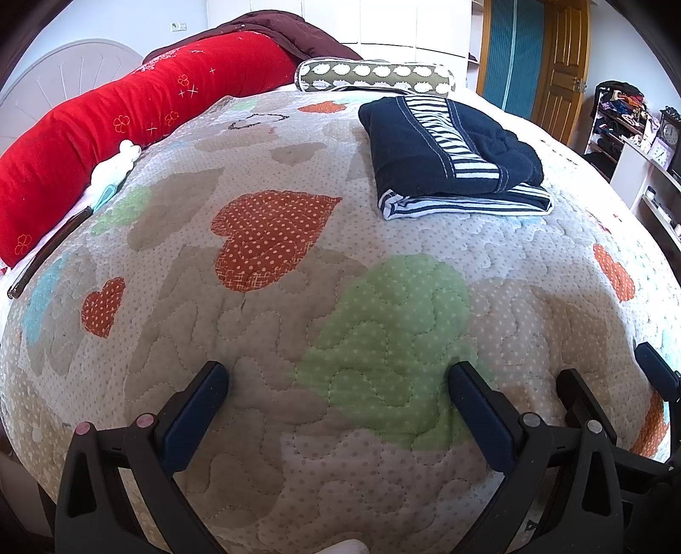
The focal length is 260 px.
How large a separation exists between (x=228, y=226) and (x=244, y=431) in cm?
12.9

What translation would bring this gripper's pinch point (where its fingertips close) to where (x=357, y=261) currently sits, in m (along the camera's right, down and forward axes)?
(0.010, -0.048, 0.005)

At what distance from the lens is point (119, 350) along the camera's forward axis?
10.4 cm

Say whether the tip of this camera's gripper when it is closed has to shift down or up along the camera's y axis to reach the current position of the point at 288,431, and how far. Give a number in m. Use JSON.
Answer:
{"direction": "down", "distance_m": 0.021}

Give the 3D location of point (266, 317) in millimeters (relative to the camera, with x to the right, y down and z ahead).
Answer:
(-33, 15, 118)

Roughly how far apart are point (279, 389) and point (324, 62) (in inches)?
28.60

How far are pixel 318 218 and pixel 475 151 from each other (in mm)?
126

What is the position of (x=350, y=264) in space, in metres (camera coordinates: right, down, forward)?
(0.006, -0.012, 0.135)

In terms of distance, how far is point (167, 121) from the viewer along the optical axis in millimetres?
375

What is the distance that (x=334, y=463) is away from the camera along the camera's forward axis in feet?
0.268

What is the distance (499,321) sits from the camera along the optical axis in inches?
4.41

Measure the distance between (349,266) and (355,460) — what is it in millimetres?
91

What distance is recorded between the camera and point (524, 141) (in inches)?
12.37

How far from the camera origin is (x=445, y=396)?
9.4cm

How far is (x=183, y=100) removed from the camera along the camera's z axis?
1.233ft

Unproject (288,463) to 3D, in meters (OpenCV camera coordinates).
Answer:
(-0.019, 0.067, 0.082)

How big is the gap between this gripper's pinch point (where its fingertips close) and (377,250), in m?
0.059

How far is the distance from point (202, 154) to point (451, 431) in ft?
1.135

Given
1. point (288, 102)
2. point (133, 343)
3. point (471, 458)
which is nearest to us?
point (471, 458)

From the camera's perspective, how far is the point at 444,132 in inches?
6.22

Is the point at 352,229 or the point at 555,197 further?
the point at 555,197

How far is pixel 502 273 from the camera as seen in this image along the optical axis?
132mm

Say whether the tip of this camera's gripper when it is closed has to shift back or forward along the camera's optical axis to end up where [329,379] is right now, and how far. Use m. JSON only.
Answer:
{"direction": "back", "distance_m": 0.030}

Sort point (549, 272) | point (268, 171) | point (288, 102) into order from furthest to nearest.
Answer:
point (288, 102) > point (268, 171) > point (549, 272)

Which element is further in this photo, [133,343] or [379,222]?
[379,222]

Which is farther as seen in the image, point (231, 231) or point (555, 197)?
point (555, 197)

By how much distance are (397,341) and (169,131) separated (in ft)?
1.984
